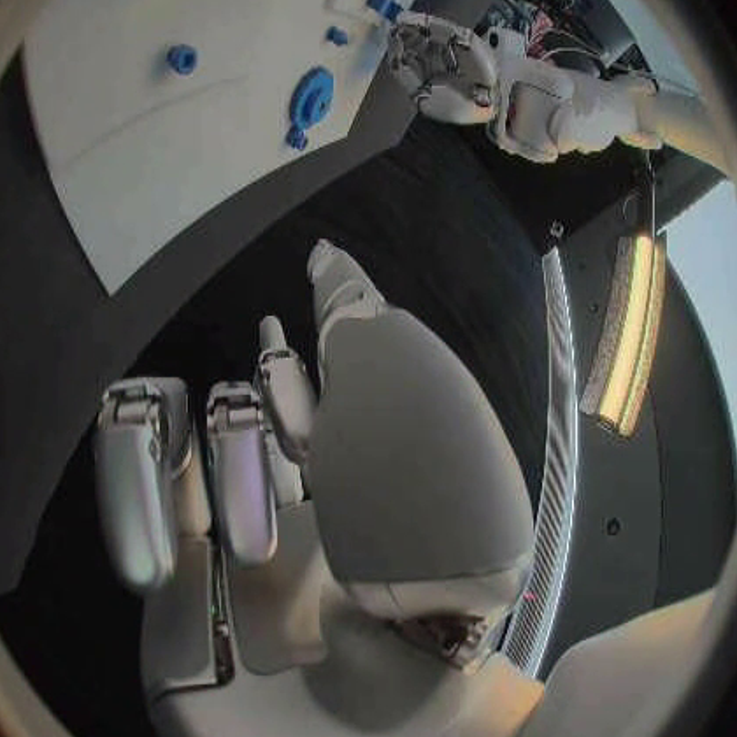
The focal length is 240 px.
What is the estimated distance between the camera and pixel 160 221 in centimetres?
13.2

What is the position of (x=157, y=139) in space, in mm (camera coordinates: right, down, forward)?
(-131, -118, 83)

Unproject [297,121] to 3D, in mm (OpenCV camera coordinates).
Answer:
(-69, -208, 189)

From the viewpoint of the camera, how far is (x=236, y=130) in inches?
5.58

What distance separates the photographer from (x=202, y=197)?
0.16 m

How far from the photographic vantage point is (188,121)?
3.77 inches

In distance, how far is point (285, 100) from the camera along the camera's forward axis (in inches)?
6.41

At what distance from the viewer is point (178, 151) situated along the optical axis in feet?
0.34

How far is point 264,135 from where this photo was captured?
0.18 metres

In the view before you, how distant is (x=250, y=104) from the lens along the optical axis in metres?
0.13

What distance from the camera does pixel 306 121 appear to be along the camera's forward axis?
7.72 inches
